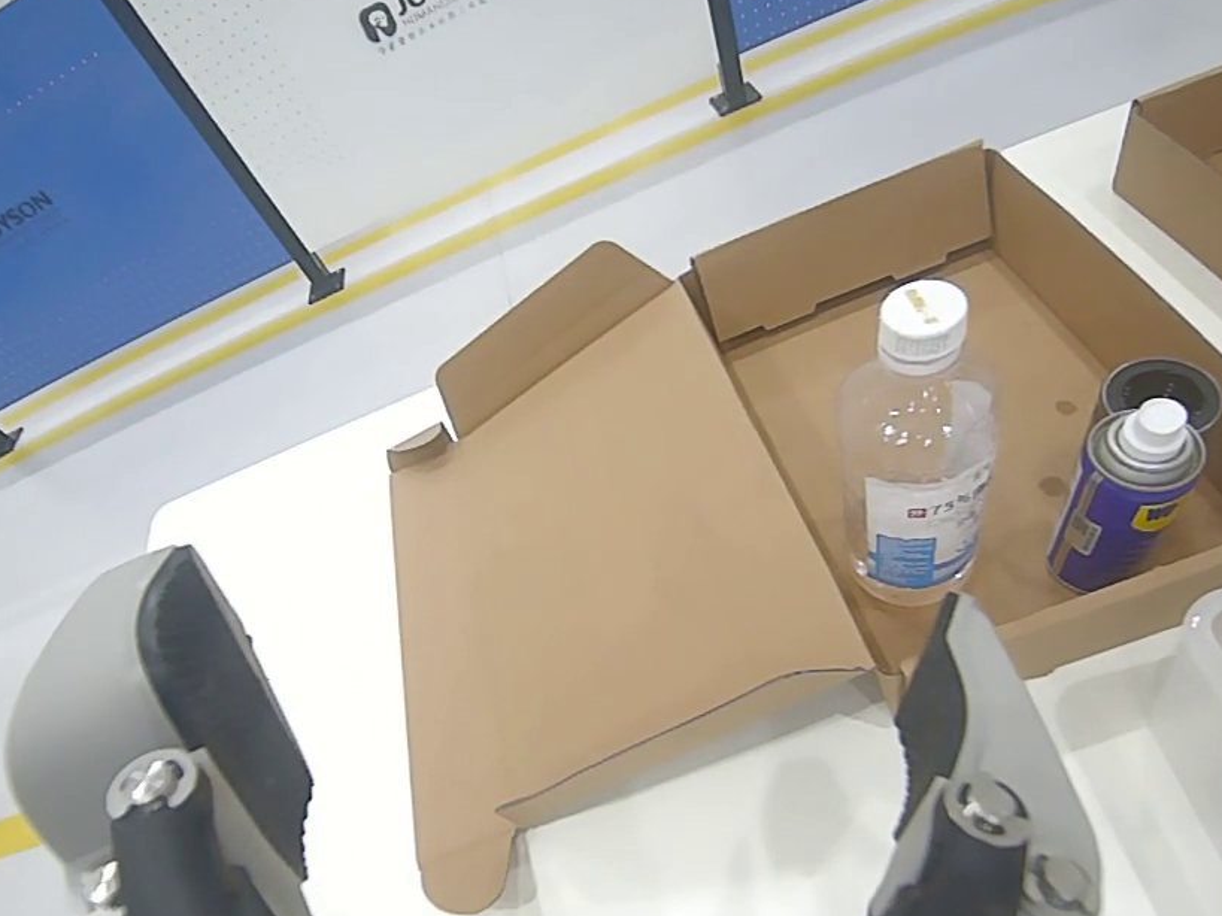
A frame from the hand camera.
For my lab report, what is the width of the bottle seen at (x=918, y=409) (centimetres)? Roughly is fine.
6 centimetres
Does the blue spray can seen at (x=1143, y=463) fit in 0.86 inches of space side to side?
no
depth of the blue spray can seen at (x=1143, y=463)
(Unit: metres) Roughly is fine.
0.28 metres
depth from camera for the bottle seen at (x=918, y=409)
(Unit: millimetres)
278 millimetres
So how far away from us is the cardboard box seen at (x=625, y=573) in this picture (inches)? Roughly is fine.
16 inches
